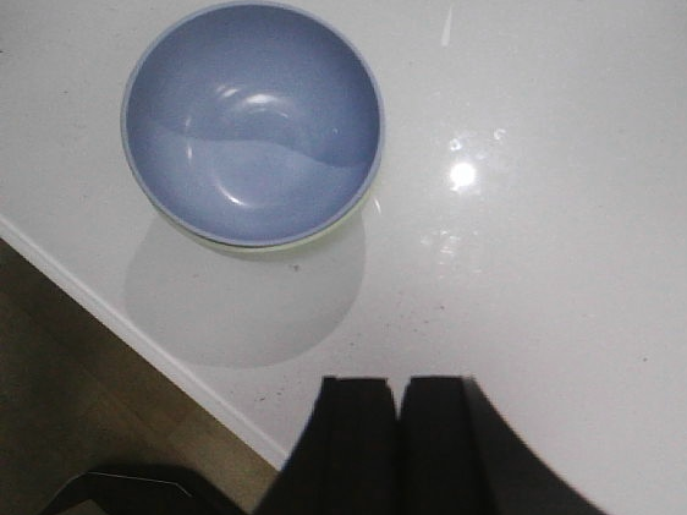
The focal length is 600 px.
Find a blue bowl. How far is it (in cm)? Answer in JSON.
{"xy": [253, 114], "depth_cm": 37.3}
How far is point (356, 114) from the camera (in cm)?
34.9
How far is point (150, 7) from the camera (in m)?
0.44
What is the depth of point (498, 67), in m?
0.43
